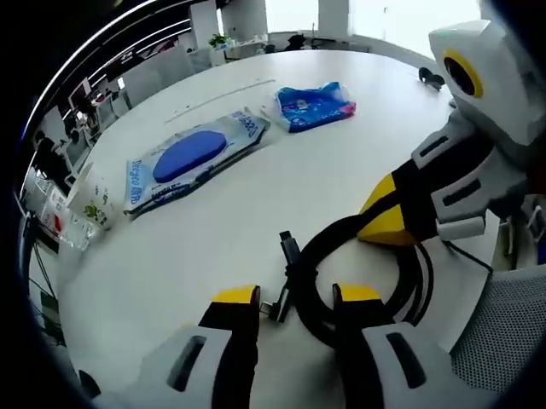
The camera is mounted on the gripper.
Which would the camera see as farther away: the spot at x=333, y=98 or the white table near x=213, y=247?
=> spot at x=333, y=98
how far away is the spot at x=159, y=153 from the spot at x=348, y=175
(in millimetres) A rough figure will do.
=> 264
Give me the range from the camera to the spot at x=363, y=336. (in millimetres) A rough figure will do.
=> 53
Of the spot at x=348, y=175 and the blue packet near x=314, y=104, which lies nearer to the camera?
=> spot at x=348, y=175
